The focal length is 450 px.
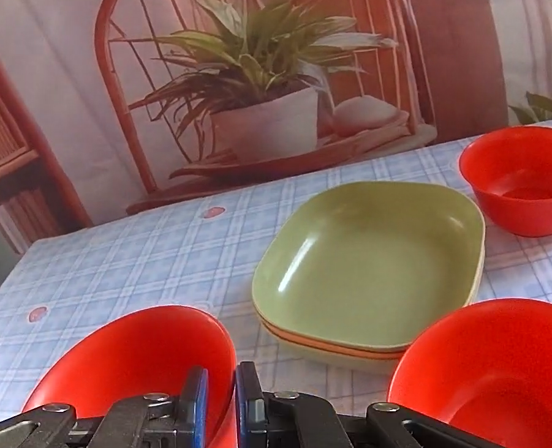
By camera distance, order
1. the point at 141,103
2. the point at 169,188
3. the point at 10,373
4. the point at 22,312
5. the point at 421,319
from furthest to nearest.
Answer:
the point at 169,188
the point at 141,103
the point at 22,312
the point at 10,373
the point at 421,319

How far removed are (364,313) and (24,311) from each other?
1.277 feet

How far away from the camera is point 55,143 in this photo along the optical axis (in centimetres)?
63.6

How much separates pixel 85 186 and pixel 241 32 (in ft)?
1.12

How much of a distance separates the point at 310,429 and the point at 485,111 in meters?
0.62

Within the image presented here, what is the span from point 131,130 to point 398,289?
0.46 meters

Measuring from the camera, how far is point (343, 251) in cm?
35.7

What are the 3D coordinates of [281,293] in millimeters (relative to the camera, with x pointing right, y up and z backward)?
(4, -49, -324)

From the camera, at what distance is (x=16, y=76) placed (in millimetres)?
573

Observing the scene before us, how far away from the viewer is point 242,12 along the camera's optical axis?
1.732ft

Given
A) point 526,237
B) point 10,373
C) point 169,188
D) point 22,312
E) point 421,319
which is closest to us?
point 421,319

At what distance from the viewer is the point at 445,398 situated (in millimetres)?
226

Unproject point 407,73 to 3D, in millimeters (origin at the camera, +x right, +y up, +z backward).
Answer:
(176, 199, -569)

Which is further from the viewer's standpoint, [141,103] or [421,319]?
[141,103]

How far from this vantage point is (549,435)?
0.19 meters

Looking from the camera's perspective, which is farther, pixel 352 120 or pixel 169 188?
pixel 169 188

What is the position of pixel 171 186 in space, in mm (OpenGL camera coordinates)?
(-155, 57, -675)

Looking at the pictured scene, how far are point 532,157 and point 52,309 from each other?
19.75 inches

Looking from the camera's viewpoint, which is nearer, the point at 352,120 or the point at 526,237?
the point at 526,237

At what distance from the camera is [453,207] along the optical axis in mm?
314

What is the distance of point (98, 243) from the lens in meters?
0.56

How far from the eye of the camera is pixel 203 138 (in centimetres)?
62.9

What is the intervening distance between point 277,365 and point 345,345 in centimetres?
6.1
